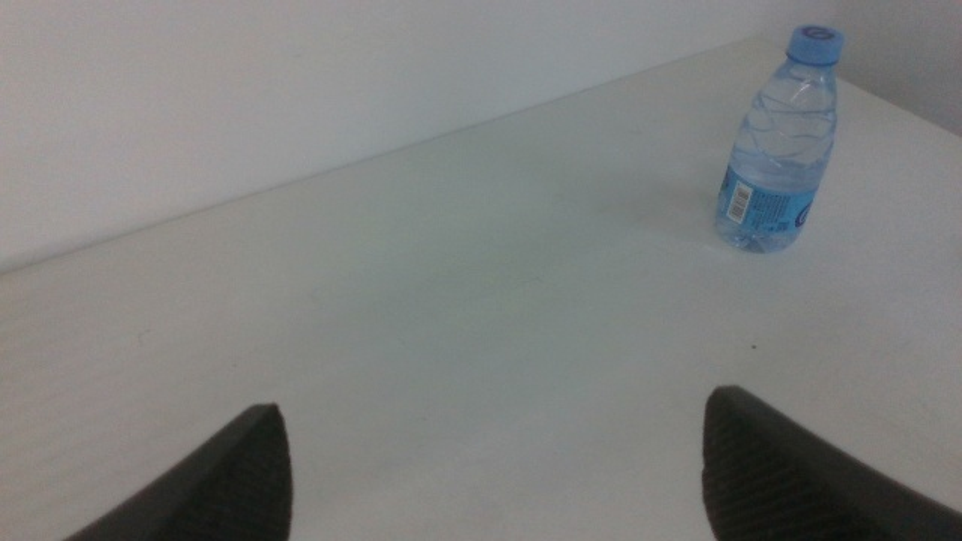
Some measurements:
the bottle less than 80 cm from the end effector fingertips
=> yes
